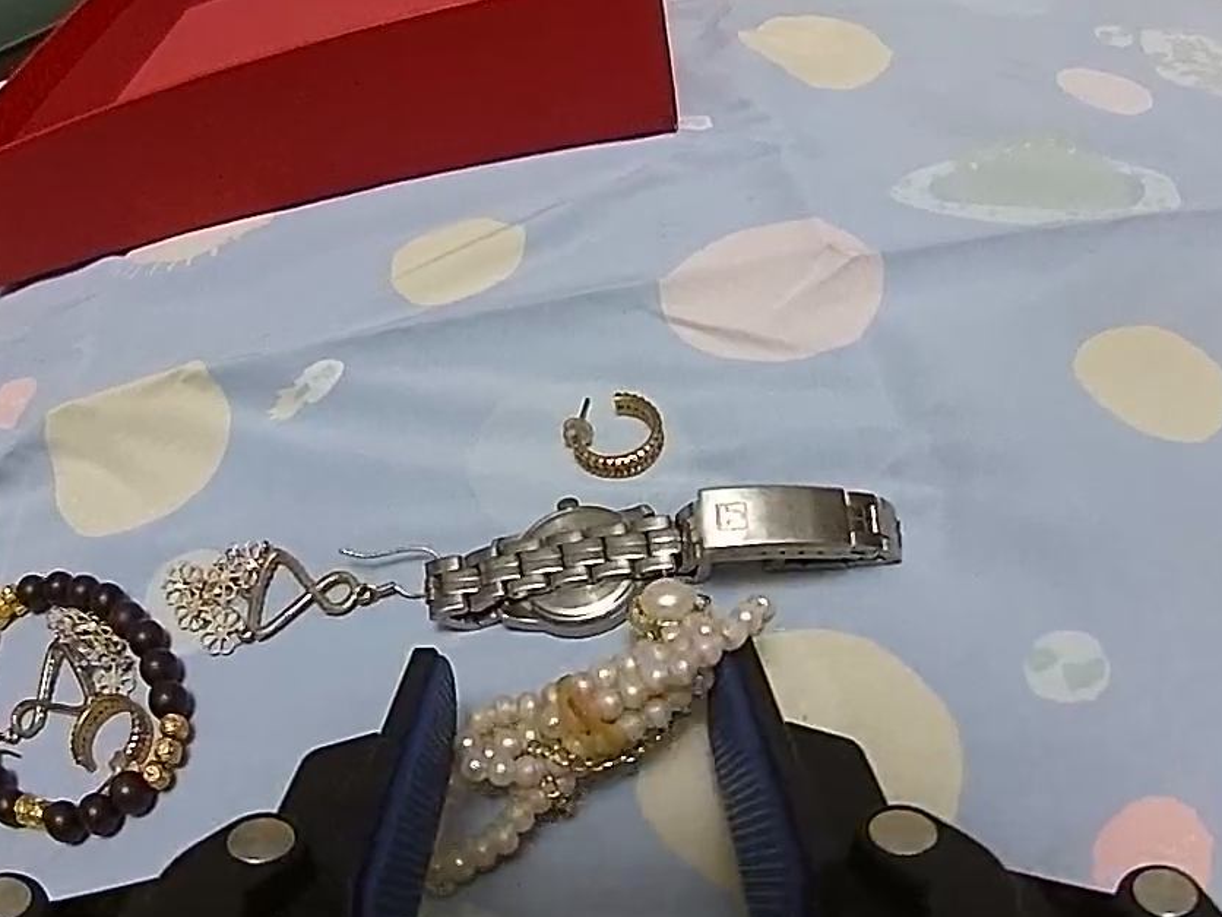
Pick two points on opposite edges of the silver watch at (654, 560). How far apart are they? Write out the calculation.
Physical span ≈ 8.0 cm
Endpoints: (425, 579), (899, 541)
Span in the image = √((899 - 425)² + (579 - 541)²) = 476 px
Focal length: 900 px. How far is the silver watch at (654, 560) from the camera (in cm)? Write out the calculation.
Depth = focal length × physical span / span in the image = 900 × 8.0 / 476 = 15.1 cm
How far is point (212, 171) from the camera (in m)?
0.235
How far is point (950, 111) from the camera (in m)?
0.219
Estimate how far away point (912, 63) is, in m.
0.238
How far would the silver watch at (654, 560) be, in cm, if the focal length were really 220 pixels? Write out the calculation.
Depth = focal length × physical span / span in the image = 220 × 8.0 / 476 = 3.7 cm
